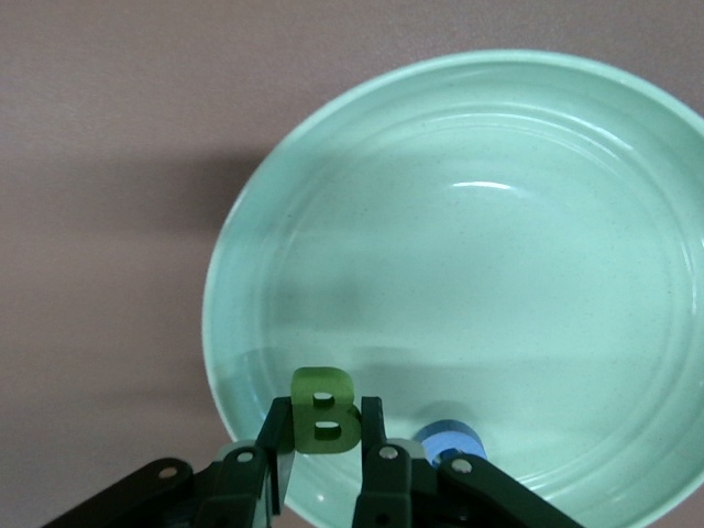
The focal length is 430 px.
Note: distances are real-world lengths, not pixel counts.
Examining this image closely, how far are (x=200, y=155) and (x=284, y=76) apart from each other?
0.043 meters

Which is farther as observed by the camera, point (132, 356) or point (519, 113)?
point (132, 356)

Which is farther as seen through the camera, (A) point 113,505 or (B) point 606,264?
(B) point 606,264

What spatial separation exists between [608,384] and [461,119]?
122 mm

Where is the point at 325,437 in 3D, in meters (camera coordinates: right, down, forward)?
(-0.010, 0.059, 0.146)

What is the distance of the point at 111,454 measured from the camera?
20.0 centimetres

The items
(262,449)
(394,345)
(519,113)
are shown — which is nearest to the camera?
(262,449)

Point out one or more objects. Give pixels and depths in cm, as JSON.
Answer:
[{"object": "mint green plate", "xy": [462, 276], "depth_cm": 16.5}]

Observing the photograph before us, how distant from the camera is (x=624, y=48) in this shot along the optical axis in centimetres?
14.2

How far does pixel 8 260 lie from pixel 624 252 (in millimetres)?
246

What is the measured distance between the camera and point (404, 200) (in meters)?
0.158

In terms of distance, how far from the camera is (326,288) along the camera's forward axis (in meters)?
0.169

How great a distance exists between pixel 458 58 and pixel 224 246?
93mm

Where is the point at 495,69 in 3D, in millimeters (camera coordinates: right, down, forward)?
(42, -58, 126)

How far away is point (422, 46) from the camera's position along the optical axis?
0.478 ft

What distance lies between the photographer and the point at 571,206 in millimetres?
155

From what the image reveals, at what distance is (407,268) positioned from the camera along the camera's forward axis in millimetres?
165

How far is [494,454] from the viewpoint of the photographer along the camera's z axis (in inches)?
7.26
